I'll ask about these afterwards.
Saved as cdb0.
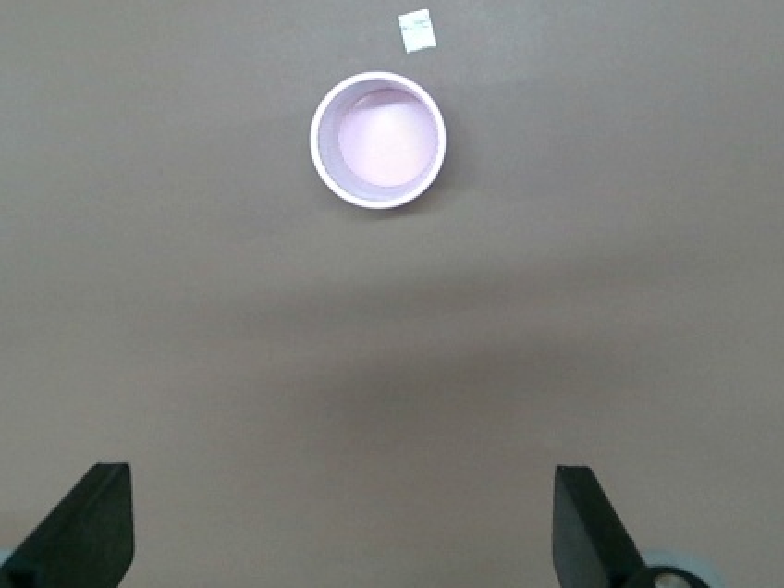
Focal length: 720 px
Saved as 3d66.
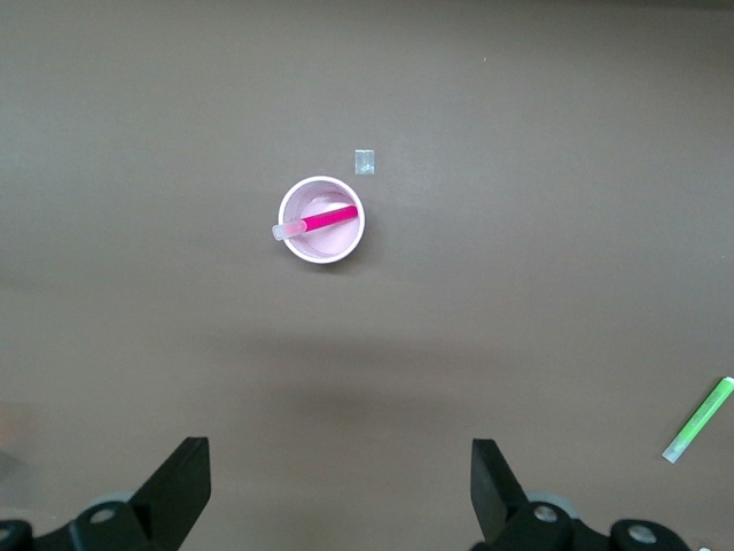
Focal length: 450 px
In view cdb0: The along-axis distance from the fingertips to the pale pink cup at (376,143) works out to 16.0in.
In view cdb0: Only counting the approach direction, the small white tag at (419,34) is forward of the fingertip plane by 16.2in.
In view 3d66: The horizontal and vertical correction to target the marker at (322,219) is 1.7in left and 3.9in up.
